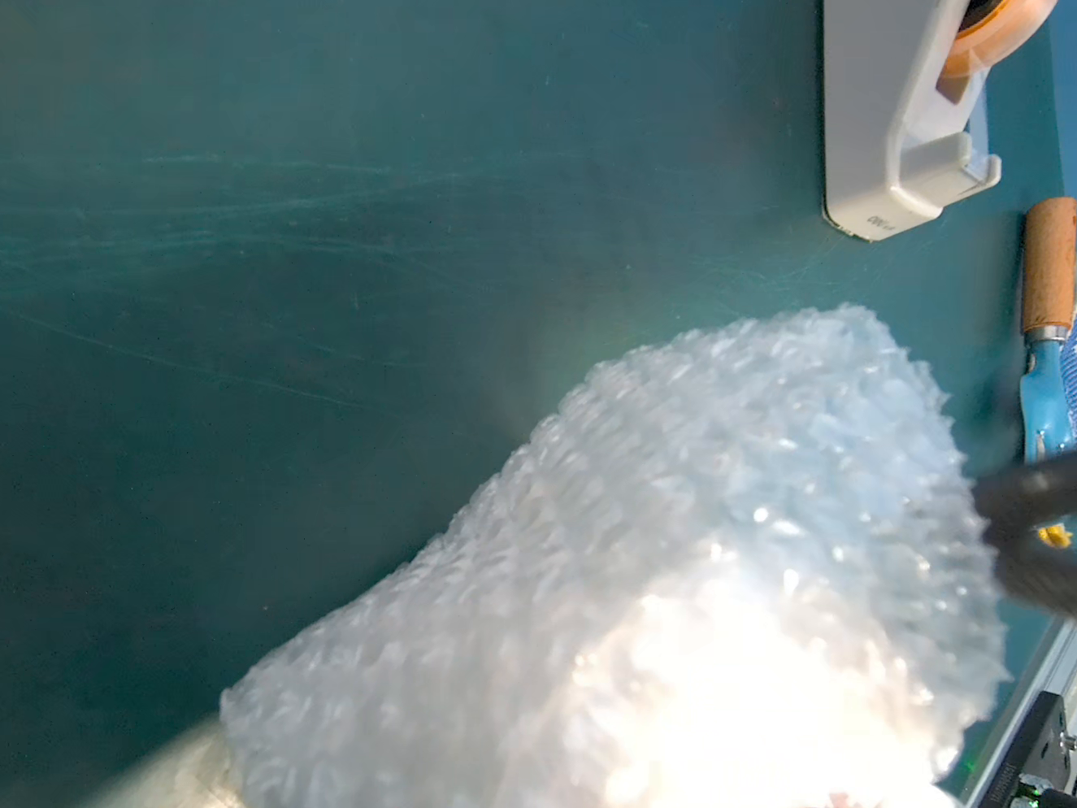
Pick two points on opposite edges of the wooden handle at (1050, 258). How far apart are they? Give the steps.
Real size: about 7.1 cm
Edges: (1048, 325), (1052, 199)
Size in the image = sqrt((1052 - 1048)^2 + (325 - 199)^2) = 126 px
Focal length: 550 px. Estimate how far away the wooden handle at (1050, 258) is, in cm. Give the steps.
Distance = focal length * real size / size in the image = 550 * 7.1 / 126 = 31.0 cm
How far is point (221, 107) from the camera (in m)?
0.109
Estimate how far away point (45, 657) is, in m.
0.097
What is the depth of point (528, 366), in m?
0.147
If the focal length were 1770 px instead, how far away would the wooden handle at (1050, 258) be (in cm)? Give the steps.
Distance = focal length * real size / size in the image = 1770 * 7.1 / 126 = 99.7 cm
